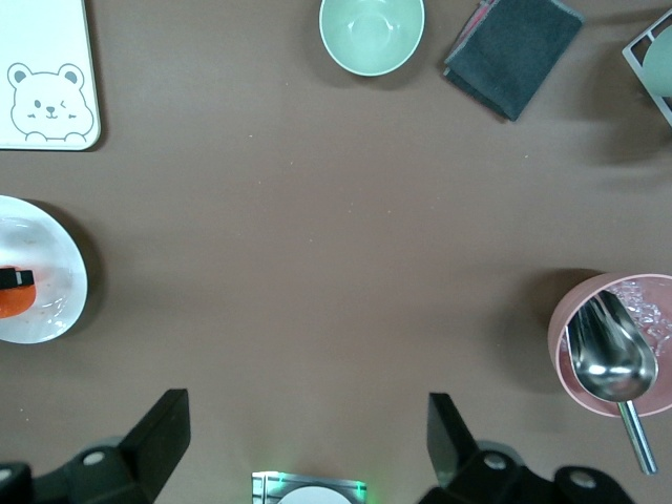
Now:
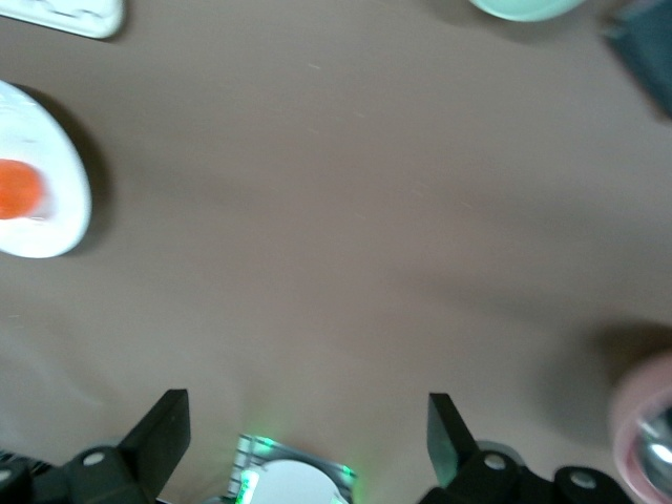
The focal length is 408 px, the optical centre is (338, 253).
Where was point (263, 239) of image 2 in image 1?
[237, 279]
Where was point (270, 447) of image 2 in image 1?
[282, 482]
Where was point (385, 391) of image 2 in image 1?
[370, 390]
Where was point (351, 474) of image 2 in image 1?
[362, 487]
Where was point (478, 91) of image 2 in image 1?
[371, 128]
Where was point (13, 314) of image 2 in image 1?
[19, 411]
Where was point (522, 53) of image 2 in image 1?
[393, 96]
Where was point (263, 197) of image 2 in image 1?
[231, 244]
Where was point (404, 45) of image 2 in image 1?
[311, 108]
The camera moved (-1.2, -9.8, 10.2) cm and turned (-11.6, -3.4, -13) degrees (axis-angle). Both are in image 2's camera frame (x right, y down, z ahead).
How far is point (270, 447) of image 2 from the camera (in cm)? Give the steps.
In image 1: (282, 482)
Lens distortion: small
Without the rotation = (282, 482) rotated by (11.6, 3.4, 13) degrees = (273, 369)
Parallax in y = 369 - 447 = -78 px
Pixels from centre = 369 - 253 = 116 px
Depth = (focal length * move down - pixels from centre * move ahead) / parallax = (408 * (-9.8) - 116 * 10.2) / (-78) = (-3998.4 - 1183.2) / (-78) = -5181.6 / (-78) = 66.4 cm
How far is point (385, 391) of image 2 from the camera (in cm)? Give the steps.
In image 1: (370, 390)
Lens distortion: small
Without the rotation = (370, 390) rotated by (11.6, 3.4, 13) degrees = (371, 310)
Parallax in y = 310 - 391 = -81 px
Pixels from centre = 310 - 253 = 57 px
Depth = (focal length * move down - pixels from centre * move ahead) / parallax = (408 * (-9.8) - 57 * 10.2) / (-81) = (-3998.4 - 581.4) / (-81) = -4579.8 / (-81) = 56.5 cm
